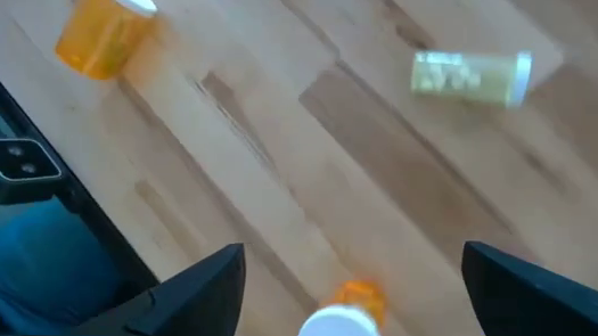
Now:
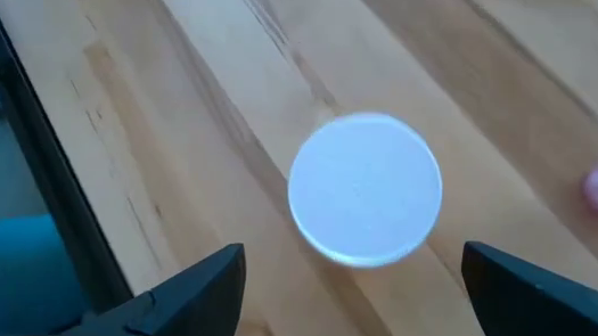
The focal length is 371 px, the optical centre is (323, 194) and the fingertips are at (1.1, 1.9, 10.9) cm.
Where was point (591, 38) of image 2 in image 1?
[506, 159]
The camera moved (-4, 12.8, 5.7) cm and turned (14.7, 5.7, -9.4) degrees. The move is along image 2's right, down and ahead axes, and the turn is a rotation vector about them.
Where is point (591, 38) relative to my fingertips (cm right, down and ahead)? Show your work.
Same point in image 1: (506, 159)
Lens distortion: small
Corrected for the turn = (506, 159) rotated by (-14.7, -5.7, 9.4) degrees = (460, 281)
Disparity in y = 281 - 38 = 243 px
Pixels from centre = 281 - 194 = 87 px
Depth = (focal length * move down - pixels from centre * move ahead) / disparity = (371 * 12.8 - 87 * 5.7) / 243 = (4748.8 - 495.9) / 243 = 4252.9 / 243 = 17.5 cm
Right of the camera ~ 12.8 cm
Down from the camera ~ -7.5 cm
From the fingertips = (right, down, depth) - fingertips = (12.8, -7.5, 17.5) - (1.1, 1.9, 10.9) = (11.7, -9.4, 6.6) cm
Between the fingers? no
